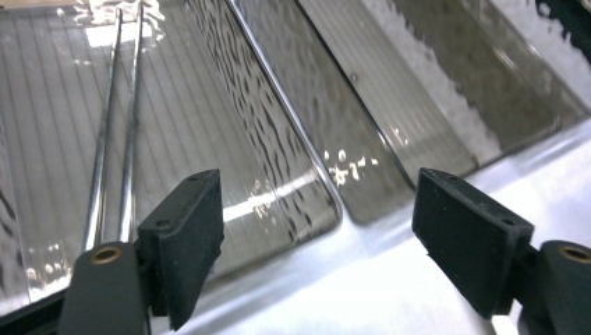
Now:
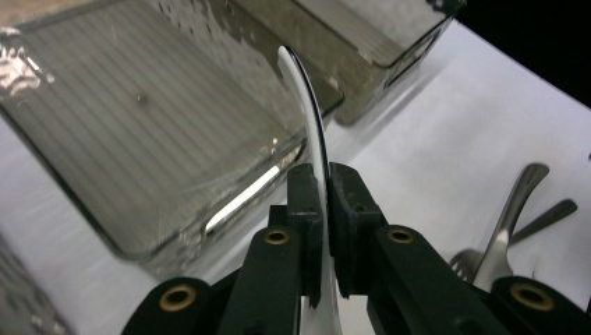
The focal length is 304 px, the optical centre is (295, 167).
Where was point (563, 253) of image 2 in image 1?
out of view
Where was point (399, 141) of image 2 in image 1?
[552, 184]
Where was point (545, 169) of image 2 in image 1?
out of view
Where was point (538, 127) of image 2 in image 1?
out of view
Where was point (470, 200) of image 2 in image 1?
out of view
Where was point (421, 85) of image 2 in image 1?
[578, 142]
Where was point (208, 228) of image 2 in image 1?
hidden
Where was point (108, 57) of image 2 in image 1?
[329, 36]
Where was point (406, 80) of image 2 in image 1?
[564, 132]
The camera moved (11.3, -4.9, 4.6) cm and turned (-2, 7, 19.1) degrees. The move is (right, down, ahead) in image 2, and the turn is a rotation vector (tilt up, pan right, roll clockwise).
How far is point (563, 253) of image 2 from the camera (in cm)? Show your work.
Same point in image 1: out of view, so can't triangulate
Depth by eye ≈ 26.4 cm
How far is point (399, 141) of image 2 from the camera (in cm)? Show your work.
Same point in image 1: (552, 184)
Lens distortion: small
With the camera's turn undone = (552, 184) rotated by (2, -7, -19.1) degrees = (486, 100)
Disparity in x = 486 - 399 = 87 px
Pixels from centre = 486 - 295 = 191 px
Depth = (focal length · move right - pixels from centre · move ahead) / disparity = (304 · 11.3 - 191 · 4.6) / 87 = (3435.2 - 878.6) / 87 = 2556.6 / 87 = 29.4 cm
